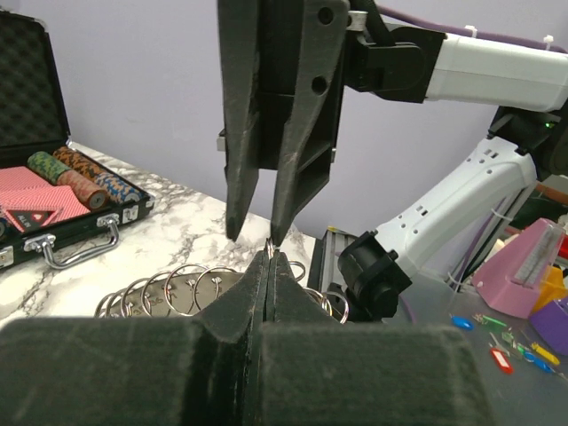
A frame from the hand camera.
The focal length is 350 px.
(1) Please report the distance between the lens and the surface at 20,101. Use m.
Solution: 0.564 m
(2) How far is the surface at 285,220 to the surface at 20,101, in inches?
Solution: 24.5 in
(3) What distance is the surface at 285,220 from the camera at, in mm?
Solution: 164 mm
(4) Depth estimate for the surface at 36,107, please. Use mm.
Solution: 585 mm
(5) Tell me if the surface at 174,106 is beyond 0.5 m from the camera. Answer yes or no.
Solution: Yes
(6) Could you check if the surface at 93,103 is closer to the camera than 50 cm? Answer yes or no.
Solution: No
